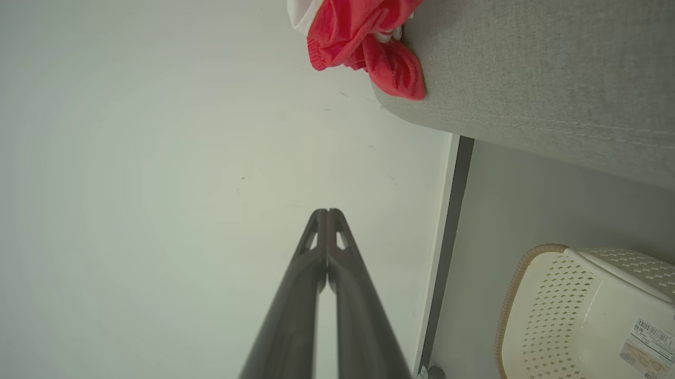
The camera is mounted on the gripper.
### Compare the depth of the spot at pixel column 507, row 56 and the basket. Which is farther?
basket

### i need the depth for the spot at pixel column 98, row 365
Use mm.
829

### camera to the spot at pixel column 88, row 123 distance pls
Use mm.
517

